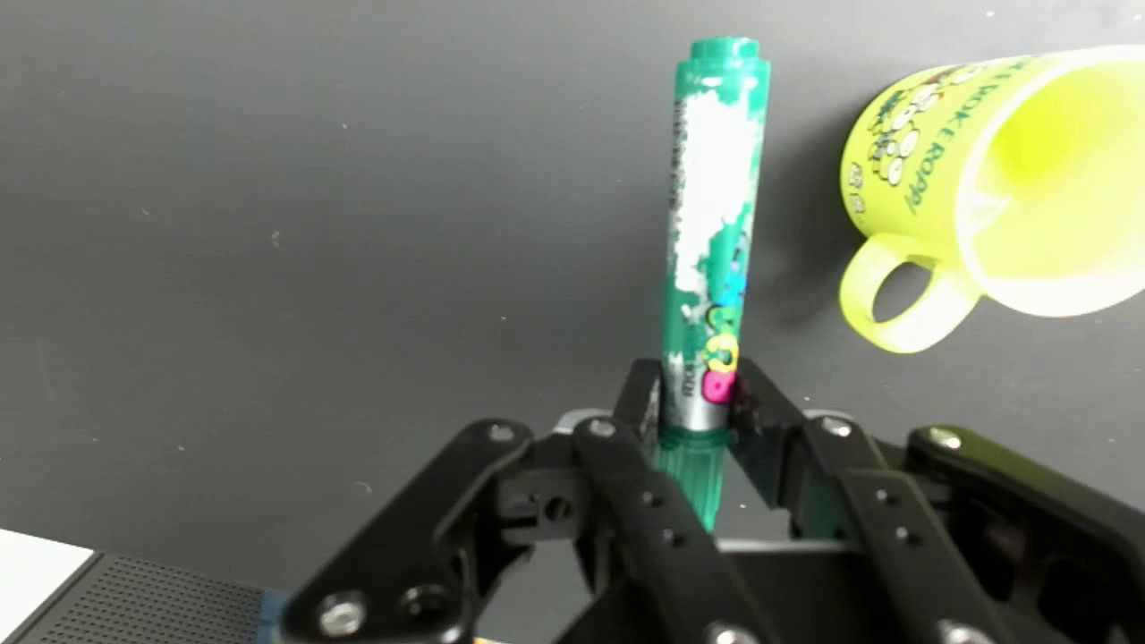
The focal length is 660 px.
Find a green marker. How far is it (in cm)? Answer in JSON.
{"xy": [718, 196], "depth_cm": 13.8}
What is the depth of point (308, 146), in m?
0.29
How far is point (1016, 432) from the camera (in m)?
0.35
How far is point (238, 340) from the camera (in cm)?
32.1
